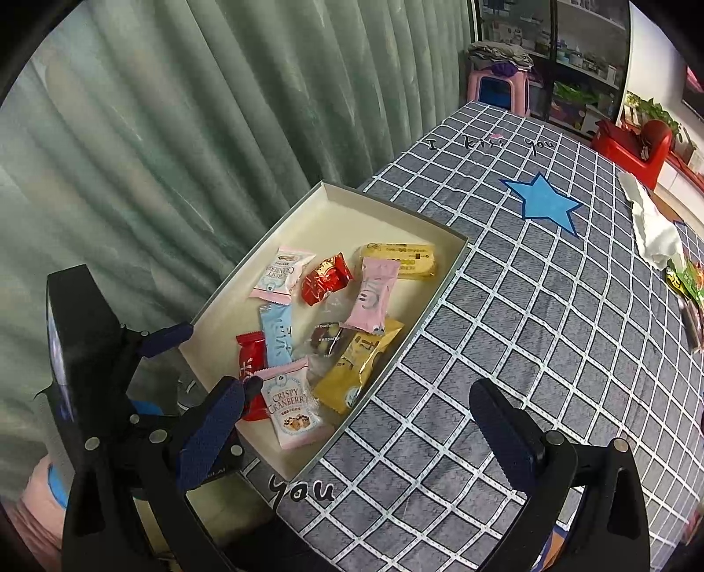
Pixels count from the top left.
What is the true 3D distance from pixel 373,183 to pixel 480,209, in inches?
5.9

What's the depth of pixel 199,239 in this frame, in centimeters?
48.6

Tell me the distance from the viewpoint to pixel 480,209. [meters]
0.298

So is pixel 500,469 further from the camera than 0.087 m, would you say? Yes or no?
Yes.

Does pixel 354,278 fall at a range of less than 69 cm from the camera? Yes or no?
Yes.

